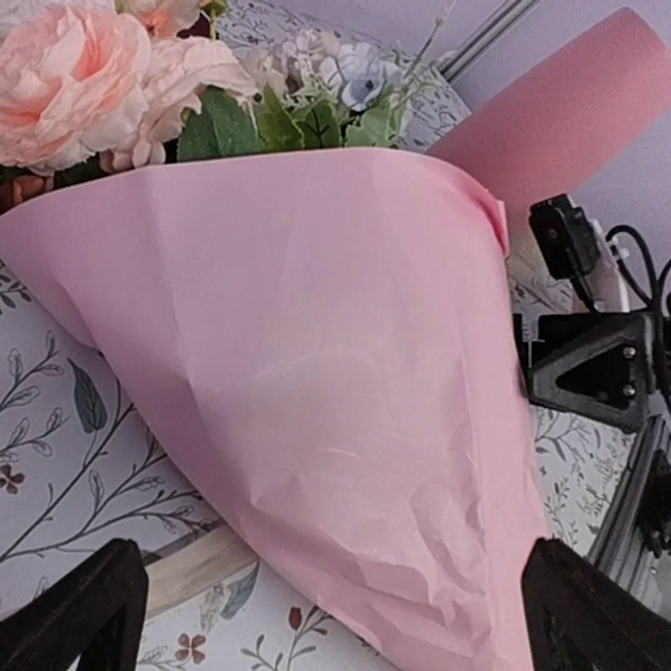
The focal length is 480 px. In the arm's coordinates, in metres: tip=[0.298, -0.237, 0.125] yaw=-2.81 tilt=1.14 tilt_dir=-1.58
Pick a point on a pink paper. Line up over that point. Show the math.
Pink paper: pixel (298, 313)
Going straight down, the gripper lands at: (168, 580)
Error right in the image ~ 0.005 m
Error up in the image ~ 0.085 m
Image right, in the arm's axes = (cos(yaw), sin(yaw)) = (cos(-2.81), sin(-2.81)) = (-0.946, -0.326)
Image up, in the arm's axes = (-sin(yaw), cos(yaw)) = (0.326, -0.946)
Move = error right * image right + error up * image up = 0.005 * (-0.946, -0.326) + 0.085 * (0.326, -0.946) = (0.023, -0.082) m
New position = tip + move = (0.298, -0.237) + (0.023, -0.082) = (0.321, -0.319) m
Distance to move = sqrt(0.023**2 + (-0.082)**2) = 0.085 m
Lined up to begin with (within 0.02 m)? 0.085 >= 0.02, so no
